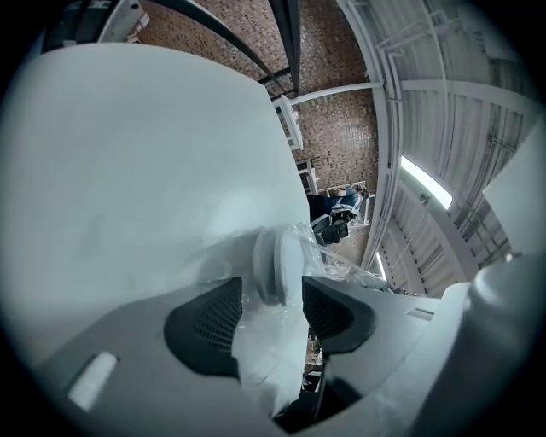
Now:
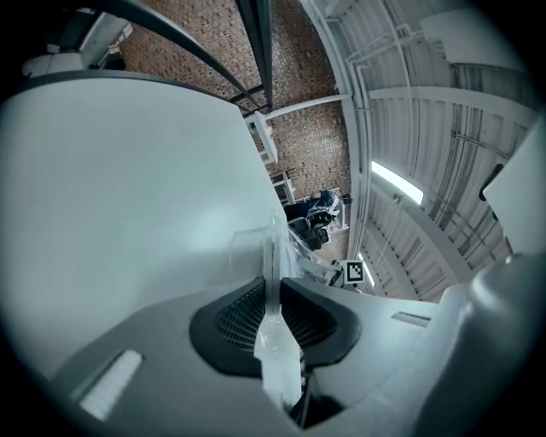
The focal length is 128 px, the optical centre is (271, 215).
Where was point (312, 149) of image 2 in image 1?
[339, 138]
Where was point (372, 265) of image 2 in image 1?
[388, 266]
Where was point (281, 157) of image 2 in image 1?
[306, 144]
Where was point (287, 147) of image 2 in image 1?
[312, 134]
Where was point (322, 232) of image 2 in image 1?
[343, 226]
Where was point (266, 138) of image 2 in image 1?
[292, 123]
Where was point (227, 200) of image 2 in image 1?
[253, 181]
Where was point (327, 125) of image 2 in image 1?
[356, 113]
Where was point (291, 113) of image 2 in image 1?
[318, 98]
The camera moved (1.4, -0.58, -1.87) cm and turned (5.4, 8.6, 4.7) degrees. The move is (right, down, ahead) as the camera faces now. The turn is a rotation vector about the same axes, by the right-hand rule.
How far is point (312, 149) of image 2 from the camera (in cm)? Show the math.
In image 1: (339, 138)
Lens distortion: too large to triangulate
Depth by eye ≈ 263.3 cm
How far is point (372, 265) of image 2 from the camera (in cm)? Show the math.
In image 1: (388, 266)
Lens distortion: too large to triangulate
Depth by eye ≈ 397.7 cm
